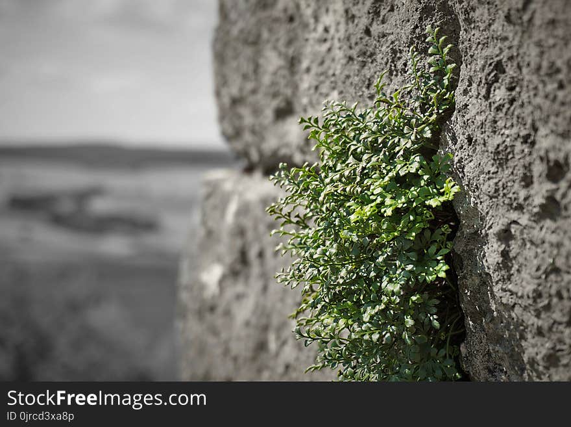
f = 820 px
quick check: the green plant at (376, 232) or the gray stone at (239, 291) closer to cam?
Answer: green plant
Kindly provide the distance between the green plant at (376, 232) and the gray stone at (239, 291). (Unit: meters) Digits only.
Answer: 0.199
